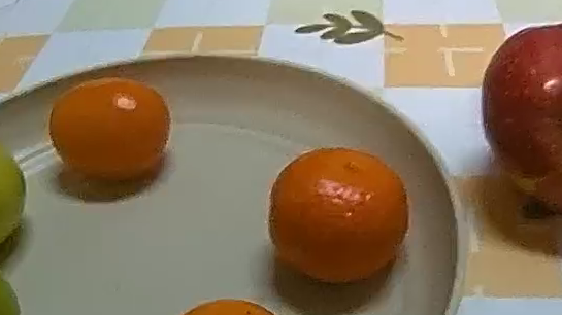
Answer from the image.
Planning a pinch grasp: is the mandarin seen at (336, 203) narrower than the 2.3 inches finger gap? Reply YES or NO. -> YES
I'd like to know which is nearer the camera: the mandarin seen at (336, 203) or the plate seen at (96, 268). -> mandarin
